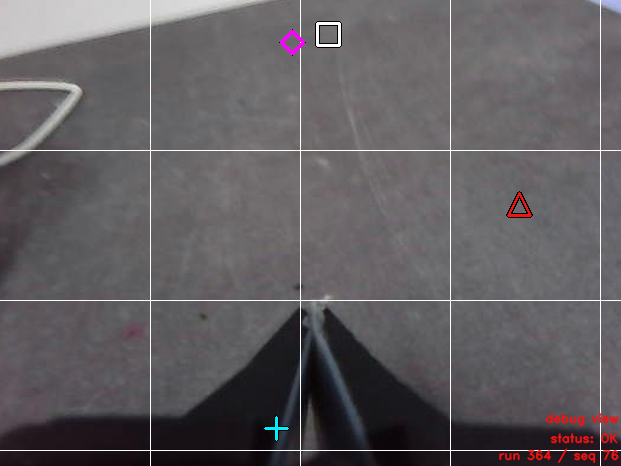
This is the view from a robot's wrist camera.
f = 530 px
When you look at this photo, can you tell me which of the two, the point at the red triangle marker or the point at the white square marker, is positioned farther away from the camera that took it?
point at the white square marker
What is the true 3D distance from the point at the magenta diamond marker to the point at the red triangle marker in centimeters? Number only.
34.1
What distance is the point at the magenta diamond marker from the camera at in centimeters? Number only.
56.3
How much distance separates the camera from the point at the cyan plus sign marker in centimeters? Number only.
8.0
